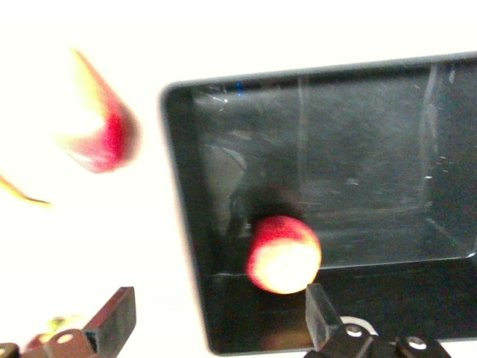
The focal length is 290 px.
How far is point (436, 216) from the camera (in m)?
0.320
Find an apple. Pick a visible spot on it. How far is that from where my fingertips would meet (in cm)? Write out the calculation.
Where the fingertips would meet: pixel (222, 291), depth ≈ 16.4 cm
Apple: pixel (284, 261), depth ≈ 27.0 cm
Forward = object depth - fingertip depth = 27.0 - 16.4 = 10.6 cm
Right of the fingertips ≈ 5.1 cm
Down from the fingertips ≈ 1.2 cm
Distance = √(forward² + right² + down²) = √(10.6² + 5.1² + 1.2²) = 11.8 cm
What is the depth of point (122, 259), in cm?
34.6
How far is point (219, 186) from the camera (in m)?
0.310
